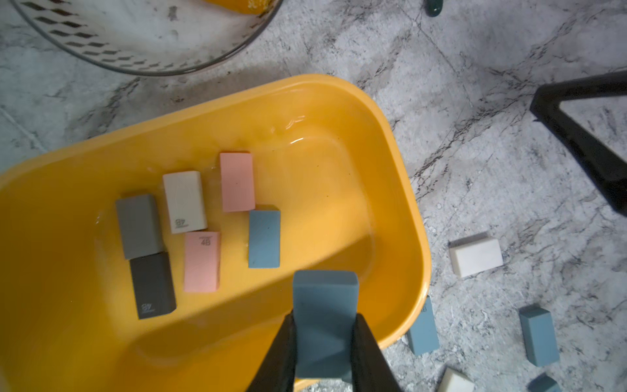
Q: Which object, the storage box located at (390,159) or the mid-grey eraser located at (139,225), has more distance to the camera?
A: The mid-grey eraser, I'd say.
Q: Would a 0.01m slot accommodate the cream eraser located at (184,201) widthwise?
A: no
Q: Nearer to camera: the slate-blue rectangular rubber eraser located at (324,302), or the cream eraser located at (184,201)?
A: the slate-blue rectangular rubber eraser
